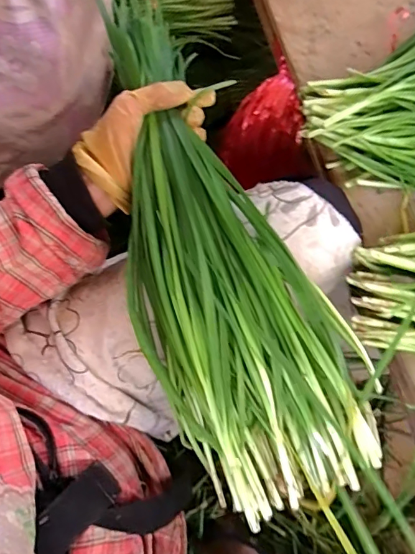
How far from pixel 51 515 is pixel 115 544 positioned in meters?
0.061

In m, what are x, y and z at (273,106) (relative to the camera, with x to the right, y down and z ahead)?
(0.074, -0.191, 0.477)

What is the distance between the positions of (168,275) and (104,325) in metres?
0.086

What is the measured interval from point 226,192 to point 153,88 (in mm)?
106

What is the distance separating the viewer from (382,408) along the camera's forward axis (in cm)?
72.3

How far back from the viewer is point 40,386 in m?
0.365

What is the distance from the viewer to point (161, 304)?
0.330 meters

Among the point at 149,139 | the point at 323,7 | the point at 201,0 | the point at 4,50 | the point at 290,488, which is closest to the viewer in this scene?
the point at 290,488

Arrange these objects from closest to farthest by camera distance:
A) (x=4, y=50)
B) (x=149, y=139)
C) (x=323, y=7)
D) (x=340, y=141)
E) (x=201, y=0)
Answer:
(x=149, y=139) → (x=340, y=141) → (x=323, y=7) → (x=4, y=50) → (x=201, y=0)

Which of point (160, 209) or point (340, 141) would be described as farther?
point (340, 141)

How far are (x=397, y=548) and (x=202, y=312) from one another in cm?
59.9

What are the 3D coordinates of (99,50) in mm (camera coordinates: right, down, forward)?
(-148, -310, 575)

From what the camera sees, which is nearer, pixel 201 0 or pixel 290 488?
pixel 290 488

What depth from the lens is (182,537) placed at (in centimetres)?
40.2

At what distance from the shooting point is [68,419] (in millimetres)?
359

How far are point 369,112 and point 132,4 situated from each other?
0.763ft

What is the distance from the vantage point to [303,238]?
0.353 meters

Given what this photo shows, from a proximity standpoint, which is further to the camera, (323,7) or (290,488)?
(323,7)

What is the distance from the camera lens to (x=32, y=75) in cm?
57.4

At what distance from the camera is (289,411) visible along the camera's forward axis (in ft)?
1.057

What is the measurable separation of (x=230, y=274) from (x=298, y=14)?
0.351 m

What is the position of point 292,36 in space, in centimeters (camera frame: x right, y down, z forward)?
(9.5, -27.0, 47.5)

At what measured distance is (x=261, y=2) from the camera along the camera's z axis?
50.9 cm
